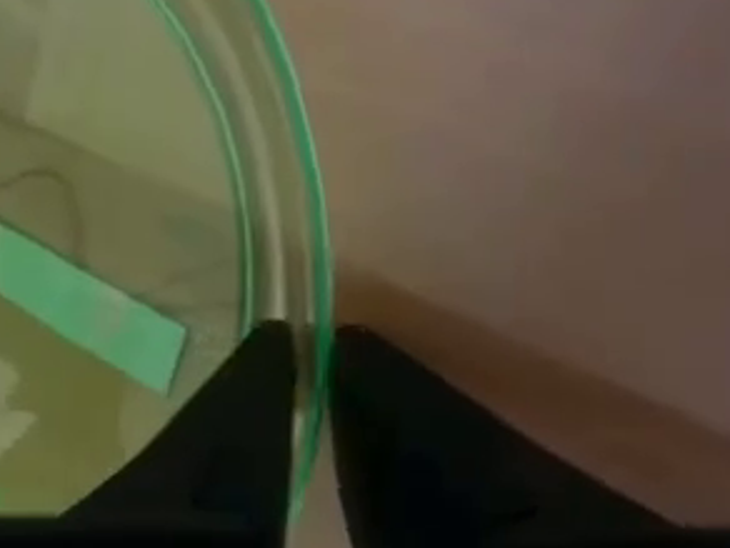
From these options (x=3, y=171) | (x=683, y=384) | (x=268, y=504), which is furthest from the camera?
(x=3, y=171)

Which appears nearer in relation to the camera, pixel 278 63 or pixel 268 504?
pixel 268 504

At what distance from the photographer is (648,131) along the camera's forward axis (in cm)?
9.6

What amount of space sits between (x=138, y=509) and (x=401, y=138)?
63 millimetres

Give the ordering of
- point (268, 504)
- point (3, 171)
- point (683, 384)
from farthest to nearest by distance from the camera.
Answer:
point (3, 171), point (683, 384), point (268, 504)

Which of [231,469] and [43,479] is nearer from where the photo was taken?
[231,469]

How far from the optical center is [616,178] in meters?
0.098

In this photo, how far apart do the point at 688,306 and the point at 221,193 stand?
6.2 centimetres

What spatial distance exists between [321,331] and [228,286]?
16 mm

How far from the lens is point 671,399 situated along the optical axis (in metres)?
0.099

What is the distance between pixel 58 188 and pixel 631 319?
0.088 meters

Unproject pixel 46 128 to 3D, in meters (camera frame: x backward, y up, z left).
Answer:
(-0.127, 0.024, 0.053)

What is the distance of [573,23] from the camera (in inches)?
3.81

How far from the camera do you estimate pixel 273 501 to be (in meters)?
0.062

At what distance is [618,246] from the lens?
3.89 inches

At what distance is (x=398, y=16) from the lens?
10.4 cm

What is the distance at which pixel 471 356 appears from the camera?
0.107 metres

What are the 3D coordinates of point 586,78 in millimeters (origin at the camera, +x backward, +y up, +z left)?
(-97, 23, -25)

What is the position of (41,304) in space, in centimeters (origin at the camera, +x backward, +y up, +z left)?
(-13.4, -0.5, 5.6)

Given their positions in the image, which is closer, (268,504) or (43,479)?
(268,504)

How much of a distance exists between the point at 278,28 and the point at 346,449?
0.186 ft

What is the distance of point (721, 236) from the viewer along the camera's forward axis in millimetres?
95
